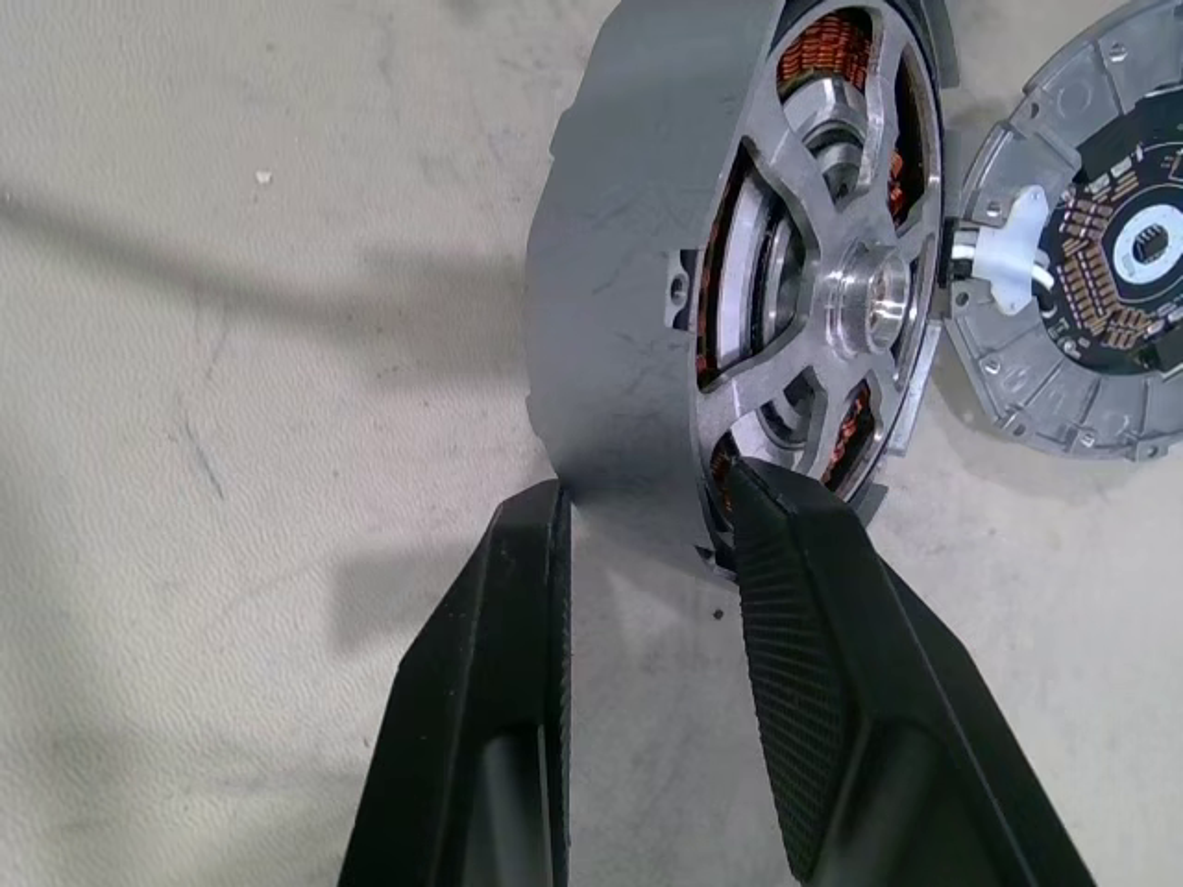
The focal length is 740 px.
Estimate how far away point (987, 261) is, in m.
0.14
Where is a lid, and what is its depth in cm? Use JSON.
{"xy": [1065, 250], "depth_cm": 14.6}
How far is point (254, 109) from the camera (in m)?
0.11
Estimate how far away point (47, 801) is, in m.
0.09
